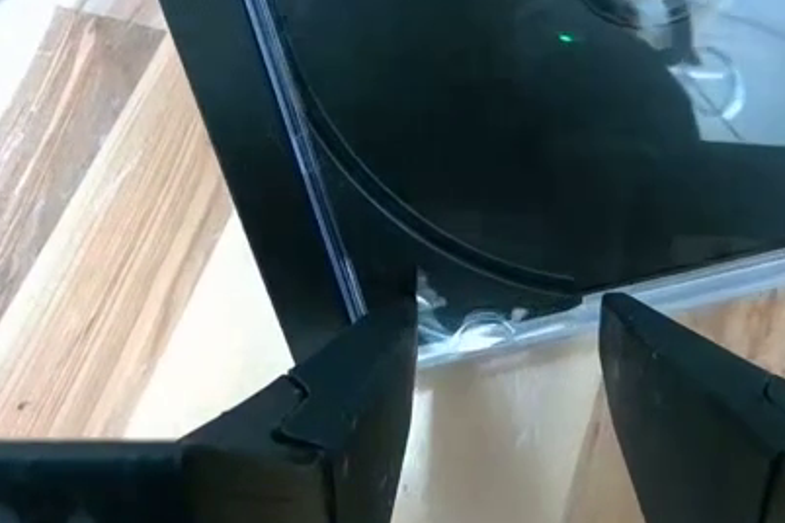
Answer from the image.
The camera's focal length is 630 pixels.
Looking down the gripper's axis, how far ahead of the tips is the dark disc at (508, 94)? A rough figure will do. 0.02 meters.
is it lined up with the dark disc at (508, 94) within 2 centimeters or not No.
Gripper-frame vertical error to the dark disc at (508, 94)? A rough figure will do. Up: 0.04 meters.
